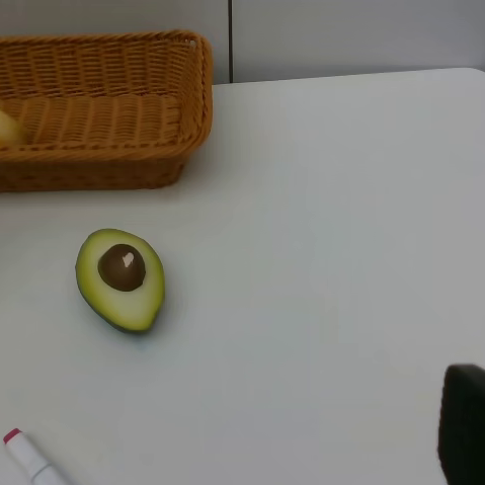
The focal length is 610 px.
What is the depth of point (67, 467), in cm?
39.0
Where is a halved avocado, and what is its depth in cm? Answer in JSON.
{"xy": [120, 273], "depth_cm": 44.1}
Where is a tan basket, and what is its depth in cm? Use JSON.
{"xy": [113, 108], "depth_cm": 66.1}
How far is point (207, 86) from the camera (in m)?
0.574
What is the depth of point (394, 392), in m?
0.410
